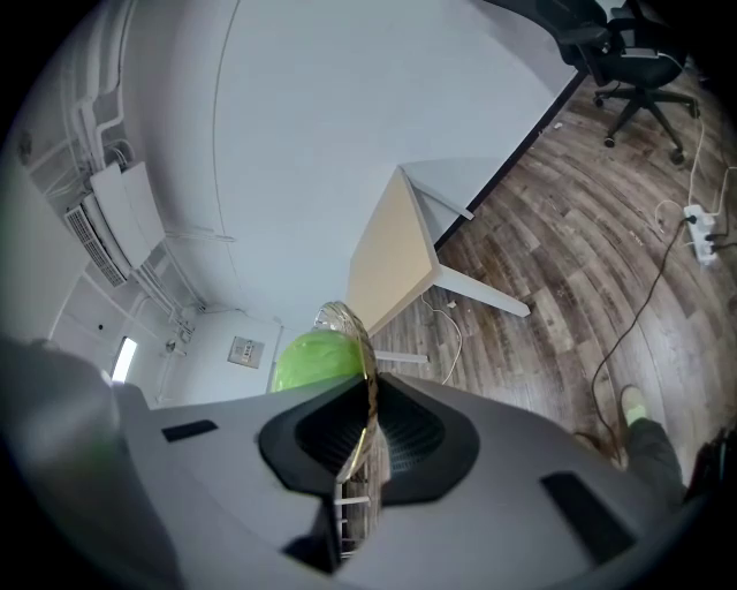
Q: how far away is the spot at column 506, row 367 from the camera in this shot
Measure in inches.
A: 30.8 in
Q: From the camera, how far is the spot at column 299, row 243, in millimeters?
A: 1561 mm
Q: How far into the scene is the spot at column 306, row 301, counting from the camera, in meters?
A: 2.378 m
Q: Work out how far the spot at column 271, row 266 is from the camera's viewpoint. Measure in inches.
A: 71.0 in
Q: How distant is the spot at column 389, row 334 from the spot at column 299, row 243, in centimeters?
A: 147.0 cm
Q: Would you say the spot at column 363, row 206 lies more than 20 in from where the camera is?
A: yes
